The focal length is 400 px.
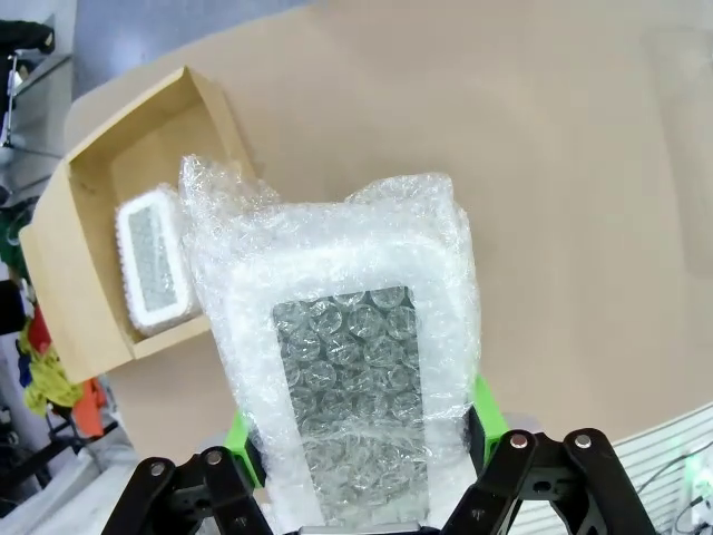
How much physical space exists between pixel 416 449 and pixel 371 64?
1.297ft

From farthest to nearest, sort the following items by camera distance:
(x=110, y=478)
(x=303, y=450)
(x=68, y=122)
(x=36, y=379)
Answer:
(x=110, y=478)
(x=36, y=379)
(x=68, y=122)
(x=303, y=450)

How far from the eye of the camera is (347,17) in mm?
393

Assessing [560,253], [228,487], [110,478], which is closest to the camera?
[228,487]

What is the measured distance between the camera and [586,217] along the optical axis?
15.51 inches

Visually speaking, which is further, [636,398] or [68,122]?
[68,122]

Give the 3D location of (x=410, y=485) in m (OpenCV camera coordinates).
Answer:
(0.018, 0.075, 0.129)

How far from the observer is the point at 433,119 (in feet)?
1.311

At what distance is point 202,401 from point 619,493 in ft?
1.584

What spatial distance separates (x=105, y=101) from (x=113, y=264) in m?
0.232

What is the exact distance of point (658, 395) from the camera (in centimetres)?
40.6

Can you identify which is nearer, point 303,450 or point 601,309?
point 303,450

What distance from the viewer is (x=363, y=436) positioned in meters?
0.122

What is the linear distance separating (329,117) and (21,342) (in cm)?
169.6

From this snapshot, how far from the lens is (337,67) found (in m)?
0.402

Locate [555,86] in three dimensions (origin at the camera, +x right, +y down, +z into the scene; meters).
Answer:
(0.218, -0.208, 0.380)

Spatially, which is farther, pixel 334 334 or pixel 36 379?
pixel 36 379

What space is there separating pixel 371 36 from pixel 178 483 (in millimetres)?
443

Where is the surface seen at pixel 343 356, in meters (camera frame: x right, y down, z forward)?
(-0.005, 0.024, 0.116)

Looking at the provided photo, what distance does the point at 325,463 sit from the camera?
124 millimetres

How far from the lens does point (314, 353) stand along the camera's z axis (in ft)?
0.374

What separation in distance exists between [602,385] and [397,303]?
43.0 cm

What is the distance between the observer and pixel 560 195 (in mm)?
394
